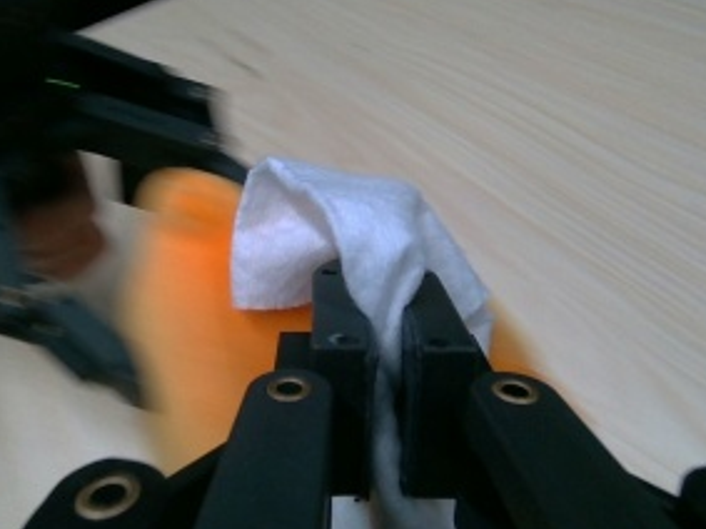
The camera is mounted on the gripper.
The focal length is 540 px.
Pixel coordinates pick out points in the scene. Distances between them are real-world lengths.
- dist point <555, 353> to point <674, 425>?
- ~5.0 centimetres
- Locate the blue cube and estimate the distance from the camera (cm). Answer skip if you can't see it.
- skip
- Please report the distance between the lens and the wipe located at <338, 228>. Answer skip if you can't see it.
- ~9.6 centimetres
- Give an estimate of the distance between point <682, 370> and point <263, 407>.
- ~22.3 centimetres
